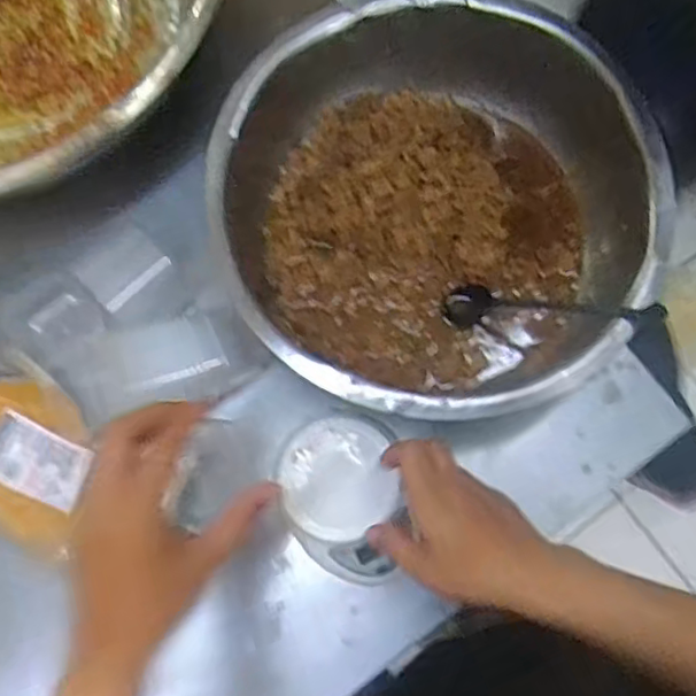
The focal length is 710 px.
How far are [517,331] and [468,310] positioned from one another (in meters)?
0.051

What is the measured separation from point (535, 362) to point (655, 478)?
775 millimetres

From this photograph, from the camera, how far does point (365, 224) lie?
2.168 feet

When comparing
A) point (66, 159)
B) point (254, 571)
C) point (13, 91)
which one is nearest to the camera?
point (66, 159)

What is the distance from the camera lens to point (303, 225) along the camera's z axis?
0.672m

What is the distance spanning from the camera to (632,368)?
66.7cm

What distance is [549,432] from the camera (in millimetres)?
653

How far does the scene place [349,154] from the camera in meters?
0.669

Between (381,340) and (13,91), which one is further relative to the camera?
(13,91)

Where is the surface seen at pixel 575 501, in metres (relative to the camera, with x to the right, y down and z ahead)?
(0.209, 0.141, 0.644)

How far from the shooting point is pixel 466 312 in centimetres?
67.7

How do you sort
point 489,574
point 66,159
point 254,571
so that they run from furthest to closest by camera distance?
point 254,571
point 66,159
point 489,574

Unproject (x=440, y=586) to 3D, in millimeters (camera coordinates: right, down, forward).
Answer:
(63, 162, 480)

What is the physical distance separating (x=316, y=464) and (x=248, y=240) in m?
0.216

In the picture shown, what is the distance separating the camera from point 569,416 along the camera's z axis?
65.7cm

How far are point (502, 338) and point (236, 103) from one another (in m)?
0.318

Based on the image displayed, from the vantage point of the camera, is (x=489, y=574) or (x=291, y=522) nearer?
(x=489, y=574)

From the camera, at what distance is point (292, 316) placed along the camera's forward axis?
65.3cm

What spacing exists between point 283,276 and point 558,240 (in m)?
0.266

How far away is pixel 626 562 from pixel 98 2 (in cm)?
129.9

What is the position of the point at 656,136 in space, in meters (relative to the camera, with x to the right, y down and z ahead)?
(0.251, -0.173, 0.571)

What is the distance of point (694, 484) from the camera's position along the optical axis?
123.8 cm
